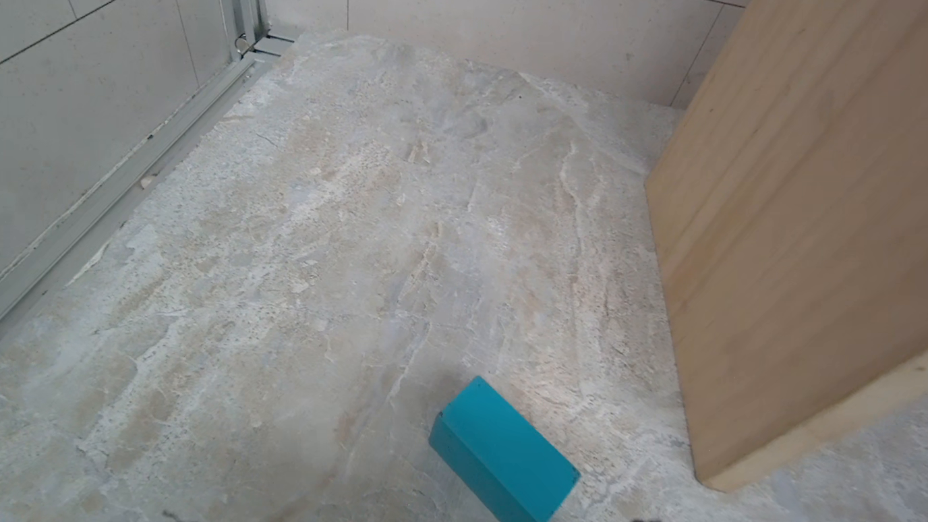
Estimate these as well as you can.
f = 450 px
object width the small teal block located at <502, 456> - 3.3 cm
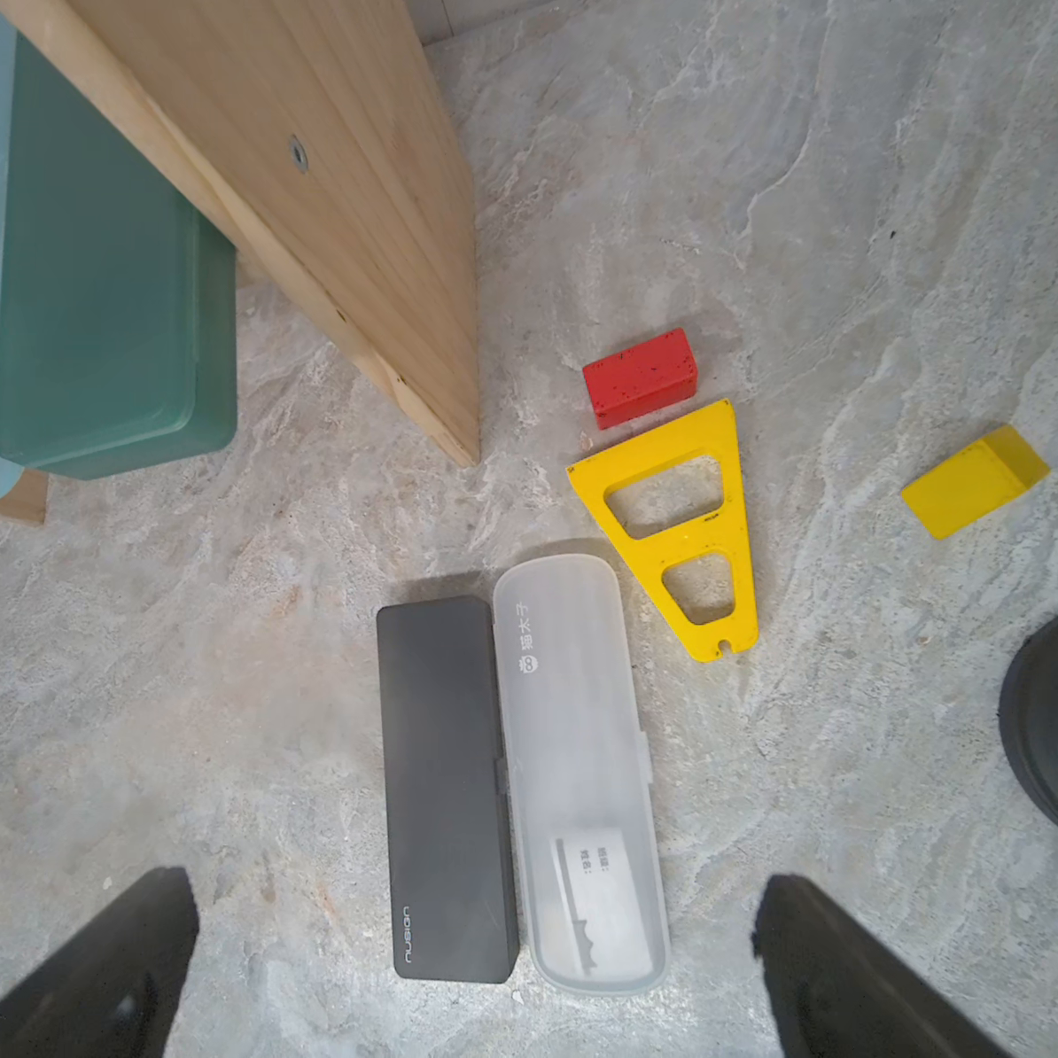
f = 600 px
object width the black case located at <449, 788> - 7.2 cm
